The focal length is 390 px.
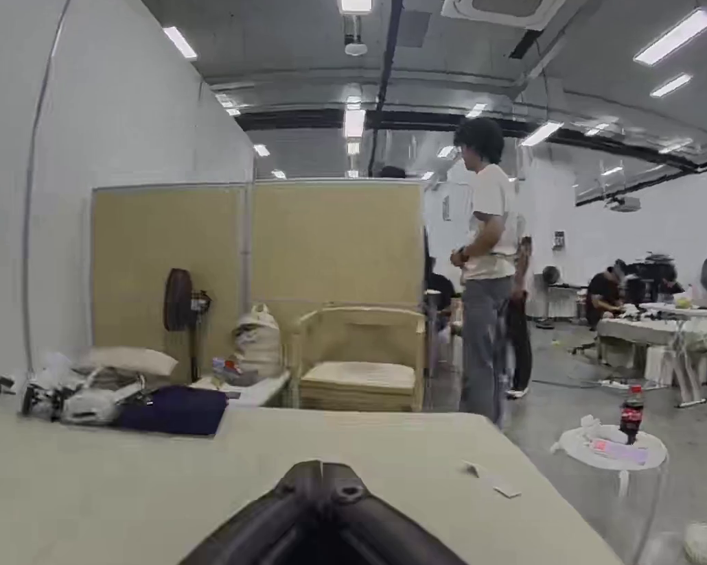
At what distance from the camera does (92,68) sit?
1.904 m

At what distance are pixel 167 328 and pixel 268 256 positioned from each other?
69.2cm

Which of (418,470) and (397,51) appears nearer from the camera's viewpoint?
(418,470)

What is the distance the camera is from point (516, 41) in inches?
234.22

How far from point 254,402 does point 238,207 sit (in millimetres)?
1114

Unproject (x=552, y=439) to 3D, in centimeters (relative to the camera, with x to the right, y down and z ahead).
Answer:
(115.6, 87.8, 194.8)

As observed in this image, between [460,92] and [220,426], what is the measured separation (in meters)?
7.402

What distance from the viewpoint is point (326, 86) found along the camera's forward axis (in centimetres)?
666.0

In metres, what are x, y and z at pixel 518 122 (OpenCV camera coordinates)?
(3.084, -2.961, 6.506)

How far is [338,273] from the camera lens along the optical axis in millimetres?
2117

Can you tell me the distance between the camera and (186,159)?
142.01 inches

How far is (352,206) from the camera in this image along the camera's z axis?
2.098 meters

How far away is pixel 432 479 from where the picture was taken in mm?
725

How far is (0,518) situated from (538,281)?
7.886 m

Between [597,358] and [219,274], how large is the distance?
432.9cm

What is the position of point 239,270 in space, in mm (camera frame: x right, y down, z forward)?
(-641, -71, 2135)

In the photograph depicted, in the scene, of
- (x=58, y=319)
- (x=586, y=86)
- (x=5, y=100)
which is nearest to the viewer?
(x=5, y=100)

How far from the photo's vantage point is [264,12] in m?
5.197

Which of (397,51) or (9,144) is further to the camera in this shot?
(397,51)

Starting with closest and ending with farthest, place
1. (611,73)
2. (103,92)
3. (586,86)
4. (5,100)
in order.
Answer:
1. (5,100)
2. (103,92)
3. (611,73)
4. (586,86)

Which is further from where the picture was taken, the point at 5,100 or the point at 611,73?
the point at 611,73

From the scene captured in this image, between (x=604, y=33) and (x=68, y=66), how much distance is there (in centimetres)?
658.1

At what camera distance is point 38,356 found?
61.85 inches
